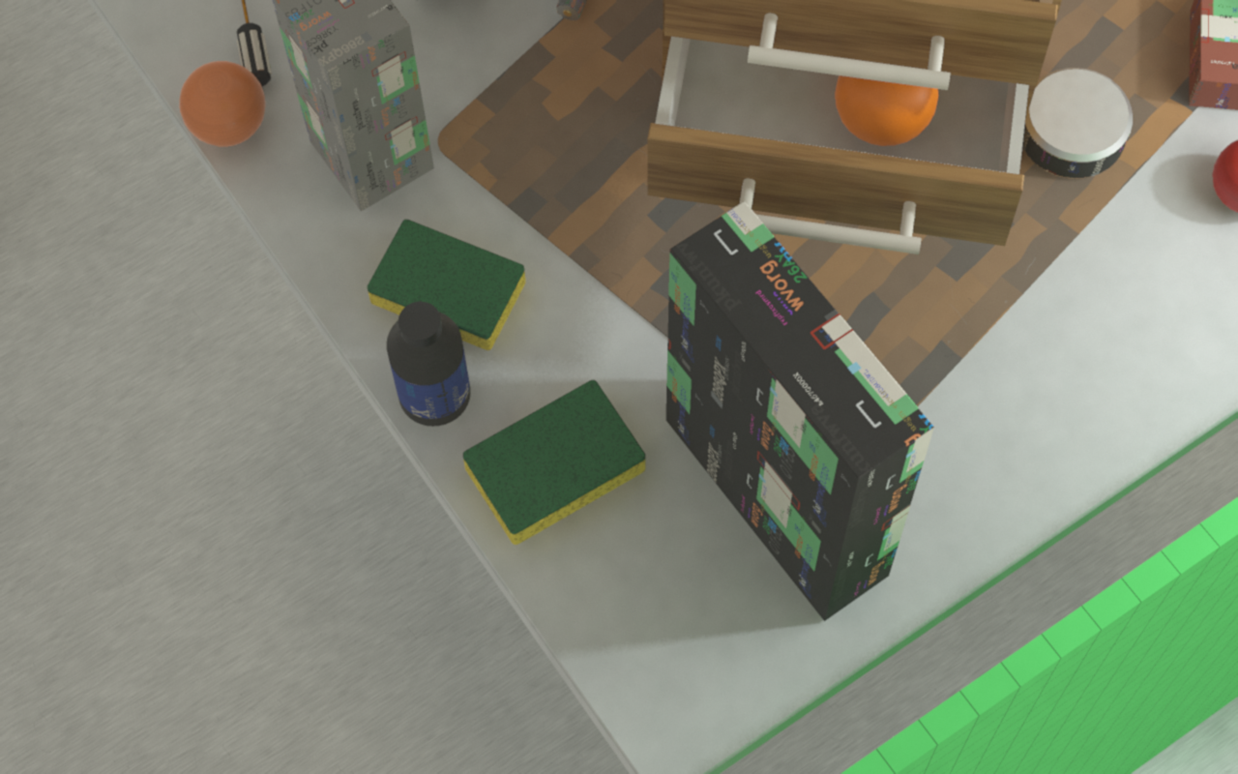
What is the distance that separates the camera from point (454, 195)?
69.27 inches

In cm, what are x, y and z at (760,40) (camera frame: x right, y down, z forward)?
(9.2, -22.6, 145.8)

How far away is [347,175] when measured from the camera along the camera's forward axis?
67.65 inches

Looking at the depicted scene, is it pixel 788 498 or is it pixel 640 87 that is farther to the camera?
pixel 640 87

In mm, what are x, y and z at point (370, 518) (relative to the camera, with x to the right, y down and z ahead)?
(-286, 151, 2583)

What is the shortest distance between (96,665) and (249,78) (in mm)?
996

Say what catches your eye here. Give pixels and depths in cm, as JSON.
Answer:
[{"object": "box", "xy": [789, 410], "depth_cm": 139.9}]

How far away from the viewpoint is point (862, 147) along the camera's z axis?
1.542m

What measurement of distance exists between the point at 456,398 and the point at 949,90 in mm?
421

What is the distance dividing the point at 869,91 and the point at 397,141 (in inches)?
15.57

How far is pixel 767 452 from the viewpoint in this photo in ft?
4.898

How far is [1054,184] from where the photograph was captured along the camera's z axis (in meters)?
1.756

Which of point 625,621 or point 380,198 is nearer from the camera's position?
point 625,621

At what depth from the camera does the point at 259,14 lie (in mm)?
1830

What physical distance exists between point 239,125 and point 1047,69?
0.645 m

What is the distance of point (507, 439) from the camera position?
1643 mm

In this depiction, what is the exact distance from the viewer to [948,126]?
5.078 ft

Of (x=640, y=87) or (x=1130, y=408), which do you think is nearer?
(x=1130, y=408)
